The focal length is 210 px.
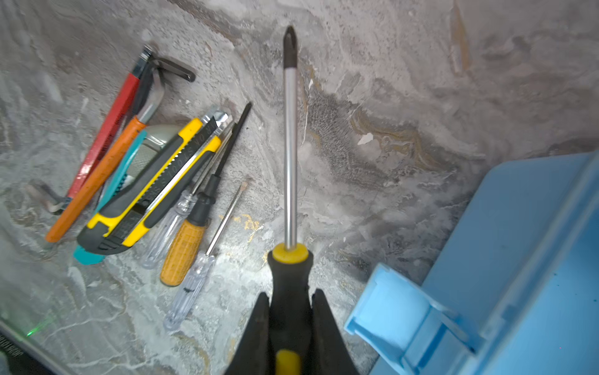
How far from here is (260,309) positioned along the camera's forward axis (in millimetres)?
80

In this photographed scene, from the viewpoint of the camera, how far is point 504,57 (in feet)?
0.504

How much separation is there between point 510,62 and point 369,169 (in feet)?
0.399

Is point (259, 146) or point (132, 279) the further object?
point (132, 279)

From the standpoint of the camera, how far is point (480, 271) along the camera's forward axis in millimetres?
119

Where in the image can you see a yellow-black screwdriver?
[290, 155]

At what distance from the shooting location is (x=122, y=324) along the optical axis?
211 millimetres

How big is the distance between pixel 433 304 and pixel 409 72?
15.4cm

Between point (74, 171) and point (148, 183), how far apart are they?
0.110 meters

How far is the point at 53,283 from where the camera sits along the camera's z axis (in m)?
0.222

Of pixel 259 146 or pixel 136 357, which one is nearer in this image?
pixel 259 146

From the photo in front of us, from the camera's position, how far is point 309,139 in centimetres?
17.7

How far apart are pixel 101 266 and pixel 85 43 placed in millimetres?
208

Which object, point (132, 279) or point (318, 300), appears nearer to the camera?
point (318, 300)

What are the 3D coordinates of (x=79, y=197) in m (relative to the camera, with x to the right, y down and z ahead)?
(-0.189, 0.011, 0.193)

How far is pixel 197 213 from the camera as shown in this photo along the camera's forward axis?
0.587 ft

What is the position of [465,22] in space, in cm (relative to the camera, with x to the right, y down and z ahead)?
(13.6, -11.3, 15.6)

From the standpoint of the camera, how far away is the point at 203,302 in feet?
0.649
